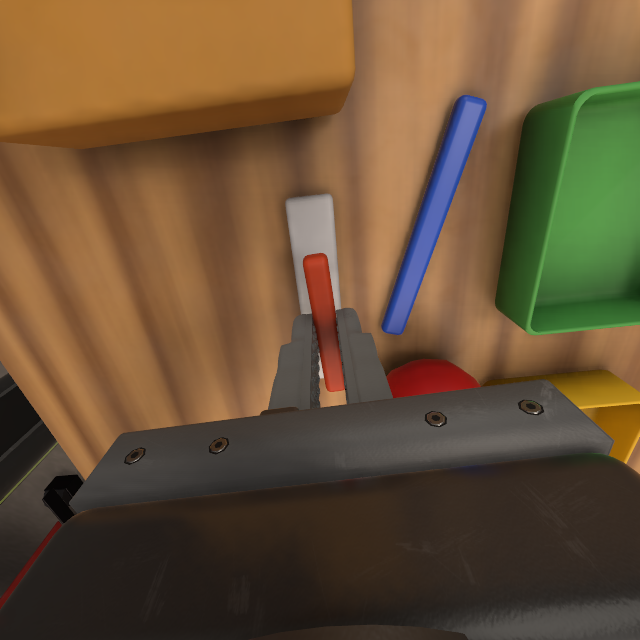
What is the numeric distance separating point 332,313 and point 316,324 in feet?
0.033

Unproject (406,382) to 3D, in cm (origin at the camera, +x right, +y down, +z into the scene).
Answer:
(5.5, 4.0, 19.2)

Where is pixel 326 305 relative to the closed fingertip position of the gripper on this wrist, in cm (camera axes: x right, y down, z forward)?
(-0.1, -1.1, -1.7)

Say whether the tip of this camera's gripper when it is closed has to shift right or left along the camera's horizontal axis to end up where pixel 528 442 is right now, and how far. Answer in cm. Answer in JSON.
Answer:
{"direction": "right", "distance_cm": 3.7}

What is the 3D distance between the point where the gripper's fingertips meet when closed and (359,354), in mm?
49

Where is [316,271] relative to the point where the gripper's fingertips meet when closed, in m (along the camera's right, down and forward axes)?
(-0.005, -0.026, -0.024)

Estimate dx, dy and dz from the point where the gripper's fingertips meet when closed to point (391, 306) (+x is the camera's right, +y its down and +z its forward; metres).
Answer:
(0.044, -0.013, 0.037)

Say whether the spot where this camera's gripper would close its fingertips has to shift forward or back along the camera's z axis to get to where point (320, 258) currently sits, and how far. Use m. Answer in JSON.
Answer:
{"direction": "back", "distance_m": 0.026}

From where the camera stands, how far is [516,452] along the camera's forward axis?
5.7 cm

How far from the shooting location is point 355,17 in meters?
0.143

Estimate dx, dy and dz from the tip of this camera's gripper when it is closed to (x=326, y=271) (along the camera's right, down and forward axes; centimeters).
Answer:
(-0.1, -2.7, -2.4)

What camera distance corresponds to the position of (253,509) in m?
0.055

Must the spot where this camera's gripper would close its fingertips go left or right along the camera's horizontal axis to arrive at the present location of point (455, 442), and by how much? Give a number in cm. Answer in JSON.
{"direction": "right", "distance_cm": 2.4}

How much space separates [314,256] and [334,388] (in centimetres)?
7.6

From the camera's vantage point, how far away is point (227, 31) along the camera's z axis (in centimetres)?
9.2

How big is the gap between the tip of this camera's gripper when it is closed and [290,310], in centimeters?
5.5

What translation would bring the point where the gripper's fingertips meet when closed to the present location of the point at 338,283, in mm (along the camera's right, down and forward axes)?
(8, -28, 32)

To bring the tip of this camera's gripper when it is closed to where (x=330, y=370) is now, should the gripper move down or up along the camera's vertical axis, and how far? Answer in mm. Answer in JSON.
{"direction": "down", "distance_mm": 24}

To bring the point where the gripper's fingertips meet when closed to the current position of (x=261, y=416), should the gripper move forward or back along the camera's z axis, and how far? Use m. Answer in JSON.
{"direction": "back", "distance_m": 0.087}
